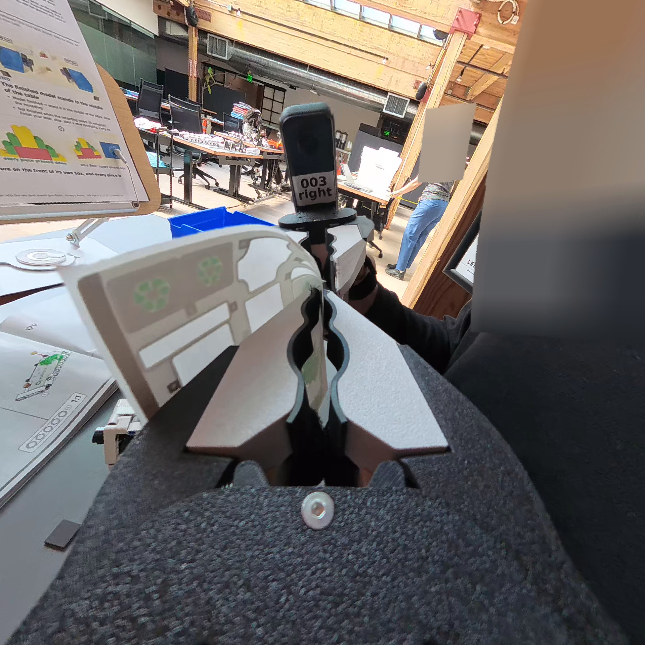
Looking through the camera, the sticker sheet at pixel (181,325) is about 3 inches away.
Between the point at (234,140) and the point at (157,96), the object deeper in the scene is the point at (157,96).
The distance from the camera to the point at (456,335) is 15 inches.
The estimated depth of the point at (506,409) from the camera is 9 inches.
